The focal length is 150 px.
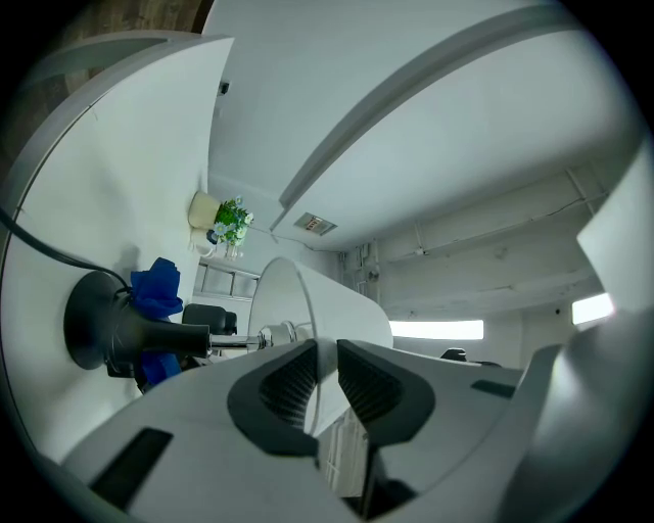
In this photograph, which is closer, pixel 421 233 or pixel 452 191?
pixel 452 191

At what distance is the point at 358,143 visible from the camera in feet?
3.57

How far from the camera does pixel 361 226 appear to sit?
2.27 metres

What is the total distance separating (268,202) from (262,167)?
572 millimetres

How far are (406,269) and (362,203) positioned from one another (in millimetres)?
1305

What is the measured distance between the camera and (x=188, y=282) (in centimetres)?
50.0

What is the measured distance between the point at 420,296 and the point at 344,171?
1.98 meters

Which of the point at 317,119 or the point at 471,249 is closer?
the point at 317,119

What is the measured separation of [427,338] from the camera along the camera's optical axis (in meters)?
1.46

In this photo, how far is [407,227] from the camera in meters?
2.25

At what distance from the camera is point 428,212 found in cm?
189.4

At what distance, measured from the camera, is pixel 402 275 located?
7.791ft

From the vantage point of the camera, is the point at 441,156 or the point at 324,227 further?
the point at 324,227

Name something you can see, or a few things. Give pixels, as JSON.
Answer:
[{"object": "shade", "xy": [306, 305]}]

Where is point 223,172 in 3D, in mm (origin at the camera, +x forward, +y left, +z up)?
(1408, 1184, 1001)

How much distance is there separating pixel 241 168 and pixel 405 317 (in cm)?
286.7

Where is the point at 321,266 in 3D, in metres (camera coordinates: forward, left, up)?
(2.977, 0.131, -0.109)

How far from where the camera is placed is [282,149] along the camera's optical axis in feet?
4.12
